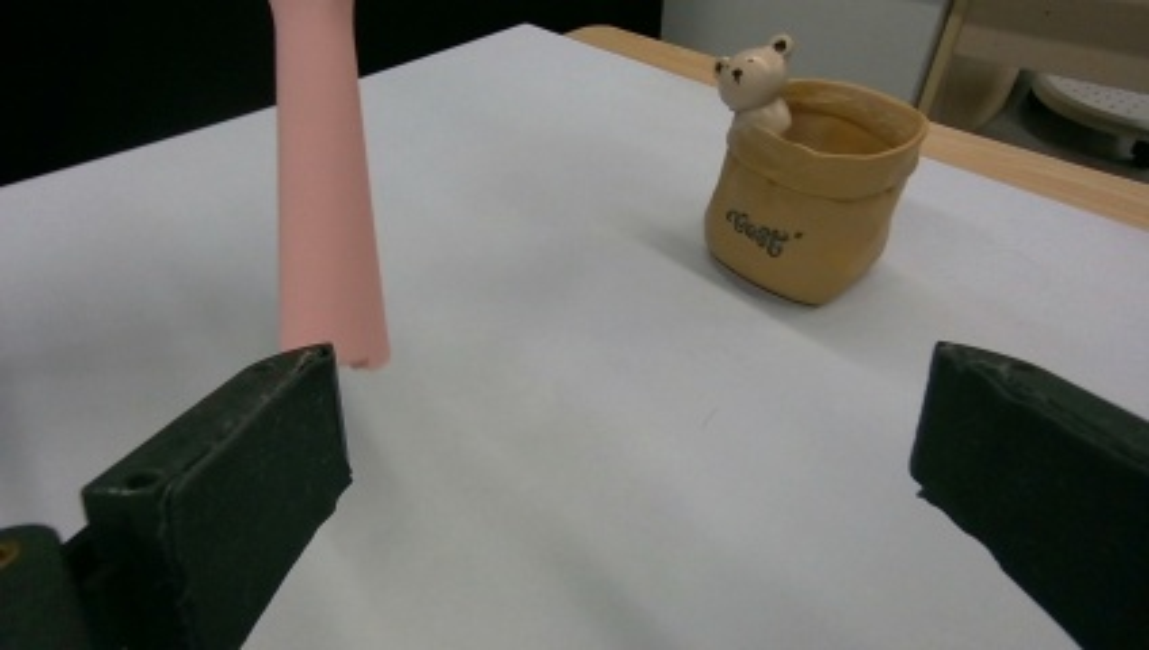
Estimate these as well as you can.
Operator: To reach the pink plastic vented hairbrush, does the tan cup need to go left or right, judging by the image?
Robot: left
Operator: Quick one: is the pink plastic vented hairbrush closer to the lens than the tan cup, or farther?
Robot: closer
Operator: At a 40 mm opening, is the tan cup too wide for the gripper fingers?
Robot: yes
